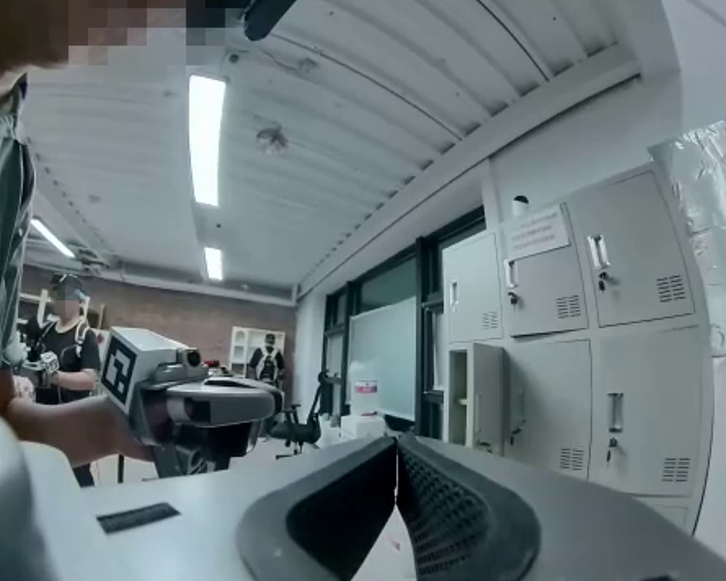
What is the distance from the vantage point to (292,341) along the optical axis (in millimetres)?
4771

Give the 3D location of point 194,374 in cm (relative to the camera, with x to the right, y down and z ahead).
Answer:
(-19.1, 8.9, 24.5)

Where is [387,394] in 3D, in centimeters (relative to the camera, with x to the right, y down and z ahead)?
(24.6, 110.8, 248.6)

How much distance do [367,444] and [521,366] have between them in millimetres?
775

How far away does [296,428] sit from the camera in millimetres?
2570

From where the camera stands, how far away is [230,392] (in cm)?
20.2

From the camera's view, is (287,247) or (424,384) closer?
(424,384)

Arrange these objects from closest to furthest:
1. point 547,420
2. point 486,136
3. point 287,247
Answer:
point 547,420
point 486,136
point 287,247

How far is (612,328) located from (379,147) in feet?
6.166

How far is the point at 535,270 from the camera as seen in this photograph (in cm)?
67.7

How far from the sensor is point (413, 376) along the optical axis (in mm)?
2179

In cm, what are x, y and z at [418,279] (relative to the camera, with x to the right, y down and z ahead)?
(52.4, -10.5, 230.4)

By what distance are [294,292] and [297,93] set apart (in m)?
3.902

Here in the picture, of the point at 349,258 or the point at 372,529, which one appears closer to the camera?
the point at 372,529

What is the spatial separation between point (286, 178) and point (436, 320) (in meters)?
1.865

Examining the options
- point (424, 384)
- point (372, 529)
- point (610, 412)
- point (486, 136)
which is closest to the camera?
point (372, 529)

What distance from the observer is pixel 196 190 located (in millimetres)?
1712

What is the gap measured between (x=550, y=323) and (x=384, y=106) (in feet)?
5.303

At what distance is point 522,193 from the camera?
122.9cm

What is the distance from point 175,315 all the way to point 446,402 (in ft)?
16.438

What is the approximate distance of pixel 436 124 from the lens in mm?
1526

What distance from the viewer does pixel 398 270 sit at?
2.915 meters

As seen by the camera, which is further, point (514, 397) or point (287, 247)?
point (287, 247)
